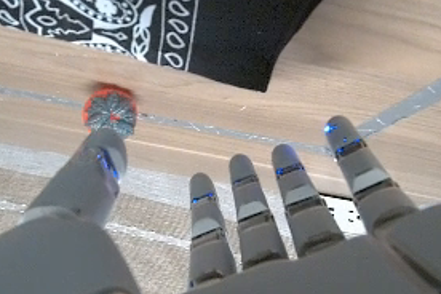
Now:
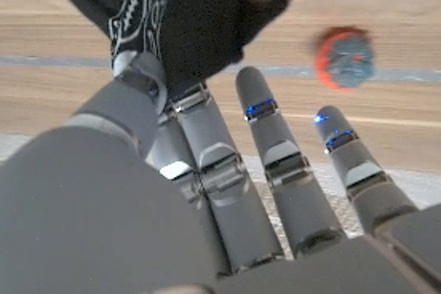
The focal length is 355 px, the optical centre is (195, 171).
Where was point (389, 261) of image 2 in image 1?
on the gripper
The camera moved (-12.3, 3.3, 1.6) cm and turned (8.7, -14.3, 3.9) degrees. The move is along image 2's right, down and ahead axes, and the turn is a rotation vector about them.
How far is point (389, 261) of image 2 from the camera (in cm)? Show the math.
Match in image 1: it moves with the camera, so can't triangulate
Estimated depth ~ 6.6 cm
